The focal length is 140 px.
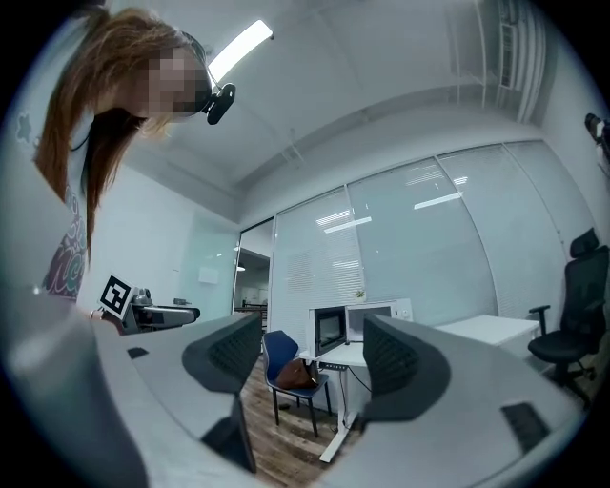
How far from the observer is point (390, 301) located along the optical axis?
2.523ft

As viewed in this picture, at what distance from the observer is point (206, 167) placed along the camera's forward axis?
219.6 cm

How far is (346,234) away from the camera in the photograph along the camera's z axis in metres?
1.406

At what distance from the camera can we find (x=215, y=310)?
5.890 ft

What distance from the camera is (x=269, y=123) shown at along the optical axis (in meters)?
1.722

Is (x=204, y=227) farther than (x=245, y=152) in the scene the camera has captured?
No

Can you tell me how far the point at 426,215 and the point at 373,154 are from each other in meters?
1.002

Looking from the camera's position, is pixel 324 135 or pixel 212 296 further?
pixel 324 135

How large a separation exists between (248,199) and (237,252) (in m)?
1.090

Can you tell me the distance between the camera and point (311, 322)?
2.066 feet

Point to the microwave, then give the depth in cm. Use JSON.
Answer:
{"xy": [358, 323], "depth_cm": 100.5}

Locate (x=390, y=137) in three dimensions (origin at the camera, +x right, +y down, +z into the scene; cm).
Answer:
(106.3, -136.5, 144.6)

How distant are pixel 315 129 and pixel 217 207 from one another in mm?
2065

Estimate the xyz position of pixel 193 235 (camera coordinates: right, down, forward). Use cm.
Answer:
(-168.3, -12.2, 181.5)

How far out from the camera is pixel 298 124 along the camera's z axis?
175.1cm

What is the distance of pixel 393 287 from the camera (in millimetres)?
1027

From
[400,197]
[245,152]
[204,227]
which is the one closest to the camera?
[400,197]

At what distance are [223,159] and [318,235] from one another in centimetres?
234.7
